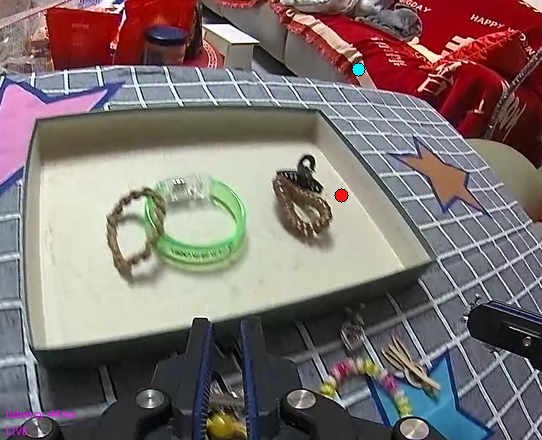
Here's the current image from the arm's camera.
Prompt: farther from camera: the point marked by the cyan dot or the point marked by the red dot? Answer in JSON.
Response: {"result": "point marked by the cyan dot"}

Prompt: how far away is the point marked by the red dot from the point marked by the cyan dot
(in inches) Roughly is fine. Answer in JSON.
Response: {"result_in": 41}

